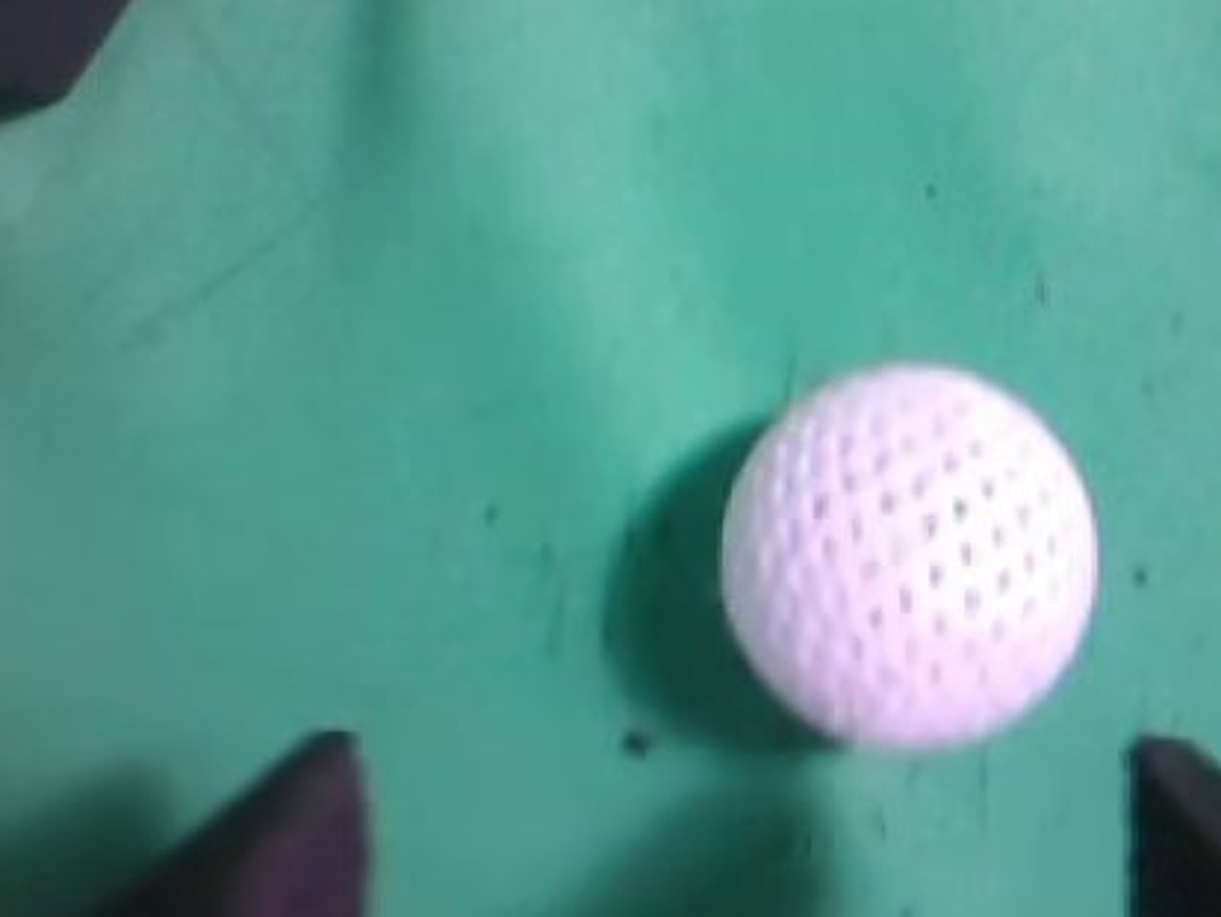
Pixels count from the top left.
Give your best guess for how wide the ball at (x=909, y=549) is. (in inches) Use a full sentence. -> The ball at (x=909, y=549) measures 1.6 in across.
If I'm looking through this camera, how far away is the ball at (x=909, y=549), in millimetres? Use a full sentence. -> Seen from the camera, the ball at (x=909, y=549) lies at a depth of 143 mm.
